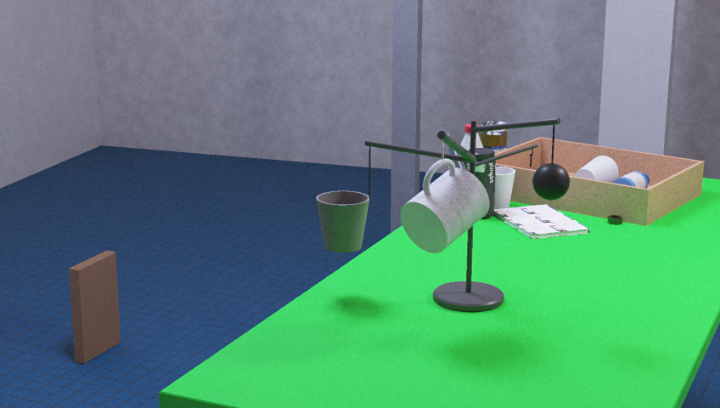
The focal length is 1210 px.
what is distance of the surface at (x=663, y=150) to the camera The camera is 4.31 meters from the surface at (x=663, y=150).
Estimate the distance from the camera to the book at pixel (x=540, y=222). The depth is 2.41 meters.
From this vantage point, how far off is the cup at pixel (x=599, y=170)? I'd say 2.63 meters.
Which of the mug at pixel (x=444, y=207) or the surface at (x=509, y=142) is the shorter distance from the camera? The mug at pixel (x=444, y=207), I think.
For this photo, is the surface at (x=698, y=189) or the surface at (x=425, y=212) closer to the camera? I'd say the surface at (x=425, y=212).
How far from the camera would you say the surface at (x=588, y=3) is? Depth: 5.14 meters.
Please tell me the depth of the surface at (x=111, y=69) as seen from the camera. Around 5.93 meters.
